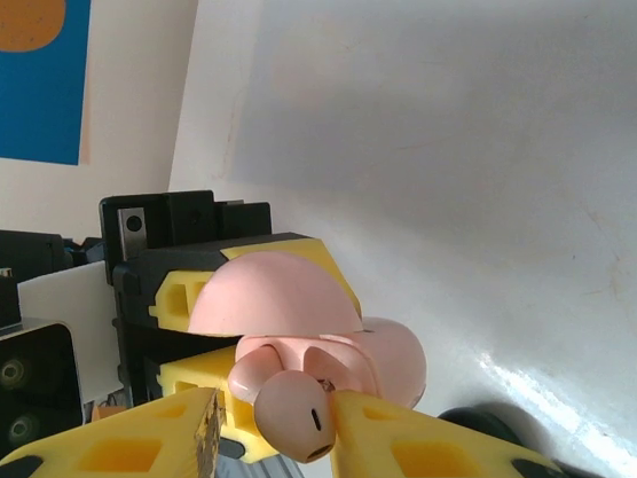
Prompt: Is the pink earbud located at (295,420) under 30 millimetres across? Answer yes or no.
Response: yes

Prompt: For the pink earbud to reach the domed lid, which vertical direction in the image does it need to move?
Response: up

